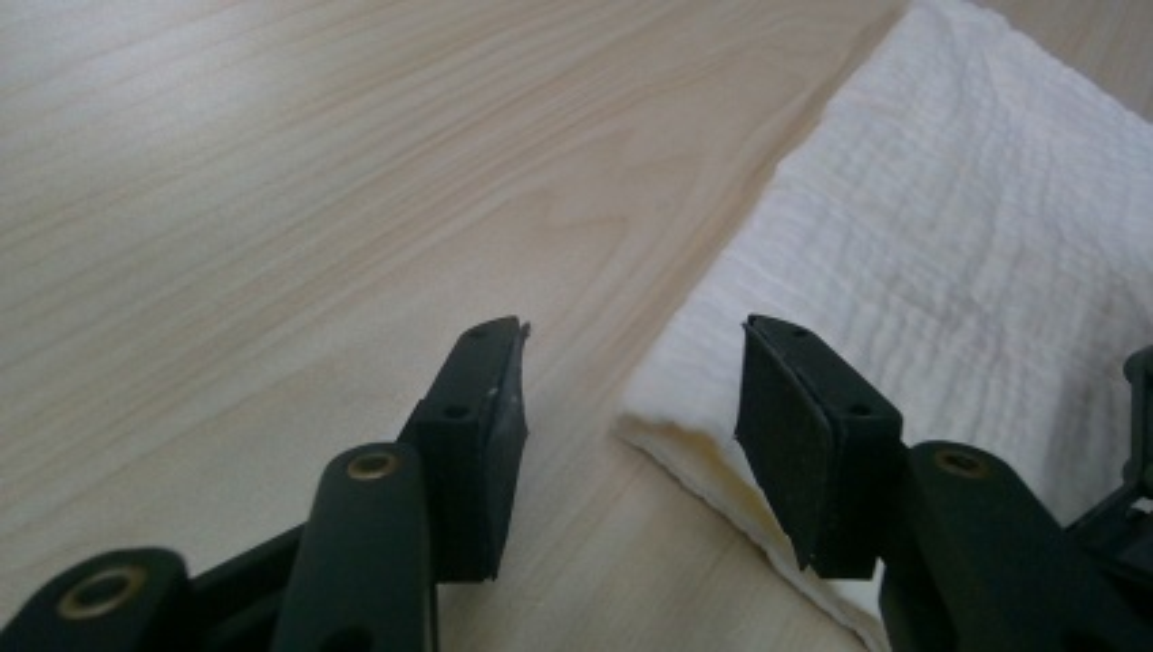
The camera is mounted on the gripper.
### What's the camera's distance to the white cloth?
21.0 cm.

